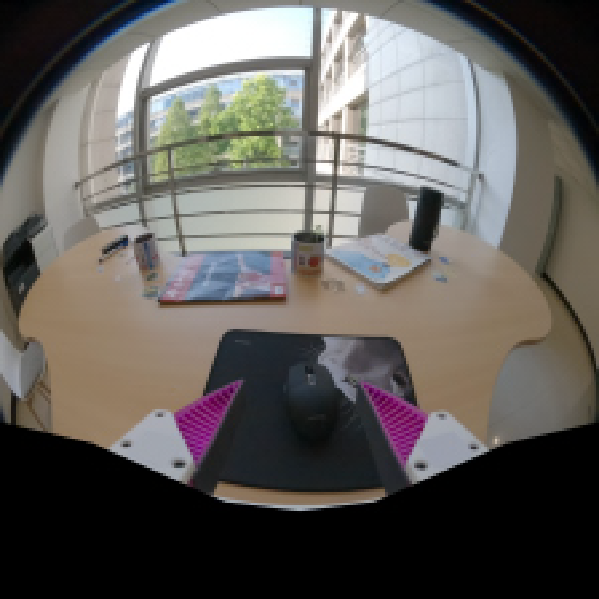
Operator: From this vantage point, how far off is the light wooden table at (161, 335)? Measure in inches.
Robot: 14.5 in
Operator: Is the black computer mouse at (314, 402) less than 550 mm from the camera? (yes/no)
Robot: yes
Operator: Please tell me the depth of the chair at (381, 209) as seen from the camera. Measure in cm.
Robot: 131.8 cm
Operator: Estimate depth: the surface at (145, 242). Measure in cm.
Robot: 50.1 cm
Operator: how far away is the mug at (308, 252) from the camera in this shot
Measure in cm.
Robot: 49.6 cm
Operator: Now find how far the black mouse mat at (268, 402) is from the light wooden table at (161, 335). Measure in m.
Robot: 0.235 m
